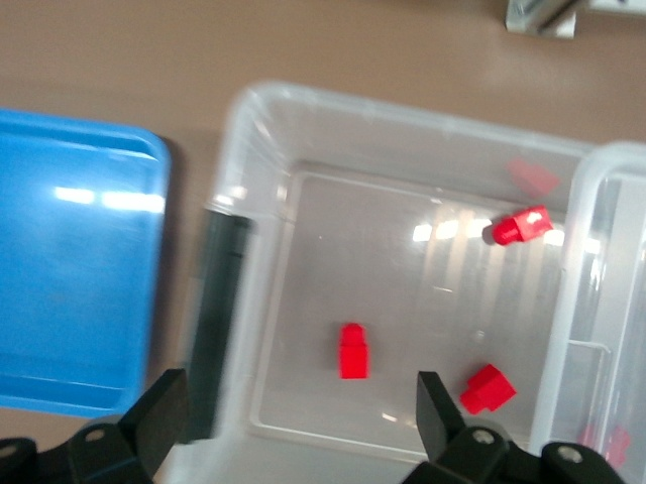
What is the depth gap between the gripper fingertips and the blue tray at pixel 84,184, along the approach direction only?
302 millimeters

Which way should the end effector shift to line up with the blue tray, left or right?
left

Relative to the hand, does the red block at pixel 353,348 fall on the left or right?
right

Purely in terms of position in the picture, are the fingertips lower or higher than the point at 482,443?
higher

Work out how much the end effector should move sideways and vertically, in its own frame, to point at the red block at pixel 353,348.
right by 40 millimeters, then down by 72 millimeters

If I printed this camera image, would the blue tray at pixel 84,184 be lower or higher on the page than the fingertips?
higher

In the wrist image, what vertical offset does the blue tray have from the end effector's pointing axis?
up by 110 millimeters

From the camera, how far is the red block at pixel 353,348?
426 millimeters

